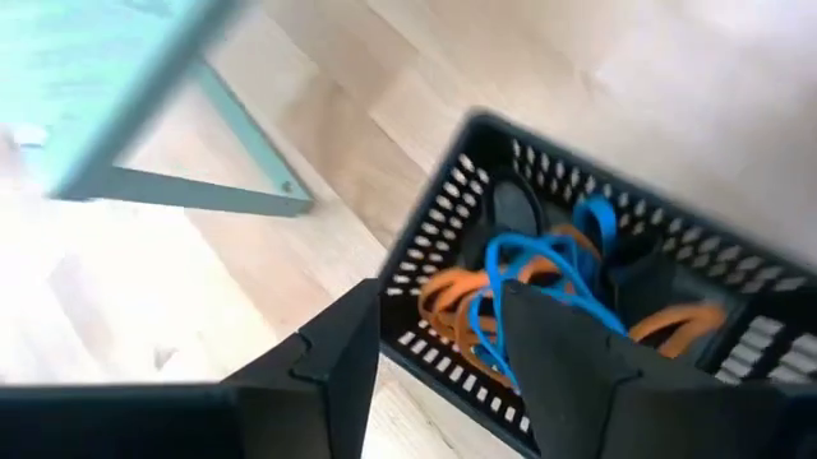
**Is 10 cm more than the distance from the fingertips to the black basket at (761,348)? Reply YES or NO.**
NO.

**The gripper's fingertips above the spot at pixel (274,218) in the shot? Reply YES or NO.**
NO.

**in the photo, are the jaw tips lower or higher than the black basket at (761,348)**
Higher.

